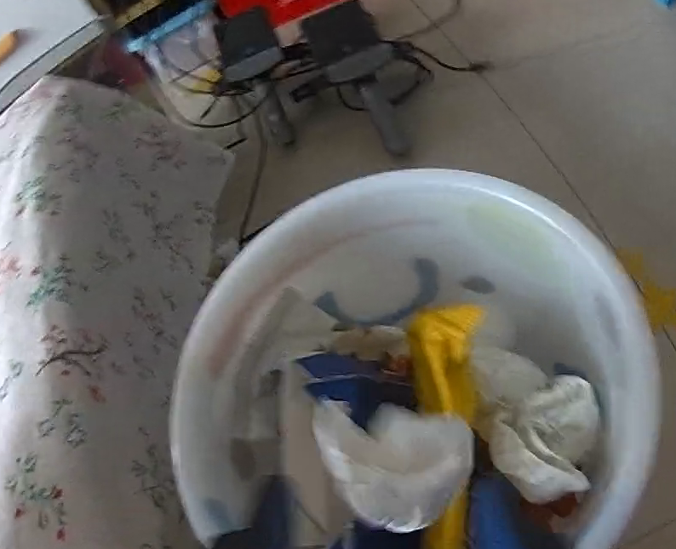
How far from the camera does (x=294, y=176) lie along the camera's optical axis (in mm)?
688

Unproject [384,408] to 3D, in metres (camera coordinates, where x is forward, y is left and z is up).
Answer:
(0.223, -0.020, -0.058)

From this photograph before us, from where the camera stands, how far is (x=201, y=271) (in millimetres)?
476

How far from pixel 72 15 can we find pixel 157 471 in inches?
29.45

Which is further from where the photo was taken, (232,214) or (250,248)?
(232,214)

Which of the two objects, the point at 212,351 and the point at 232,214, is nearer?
the point at 212,351

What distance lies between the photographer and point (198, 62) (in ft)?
2.883

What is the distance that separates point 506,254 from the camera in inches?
9.14

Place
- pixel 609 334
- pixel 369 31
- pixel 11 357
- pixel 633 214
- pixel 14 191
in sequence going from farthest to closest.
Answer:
pixel 369 31
pixel 633 214
pixel 14 191
pixel 11 357
pixel 609 334

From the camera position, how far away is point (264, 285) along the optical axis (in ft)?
0.782

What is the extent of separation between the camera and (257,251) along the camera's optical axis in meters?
0.232

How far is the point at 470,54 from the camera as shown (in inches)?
28.06

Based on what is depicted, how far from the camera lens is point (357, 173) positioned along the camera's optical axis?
25.84 inches

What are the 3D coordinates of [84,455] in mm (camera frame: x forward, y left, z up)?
(209, 117, -77)

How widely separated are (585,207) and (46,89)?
0.561m

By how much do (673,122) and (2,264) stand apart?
718 mm

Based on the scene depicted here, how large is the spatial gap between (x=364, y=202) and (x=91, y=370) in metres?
0.160

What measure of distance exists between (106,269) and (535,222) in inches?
10.21

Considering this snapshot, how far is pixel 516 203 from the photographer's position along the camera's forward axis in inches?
7.74

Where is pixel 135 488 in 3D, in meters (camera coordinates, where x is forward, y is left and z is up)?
(0.221, 0.098, -0.097)

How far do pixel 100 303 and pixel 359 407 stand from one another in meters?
0.171

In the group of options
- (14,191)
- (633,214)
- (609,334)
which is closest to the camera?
(609,334)

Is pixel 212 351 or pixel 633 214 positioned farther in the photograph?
pixel 633 214
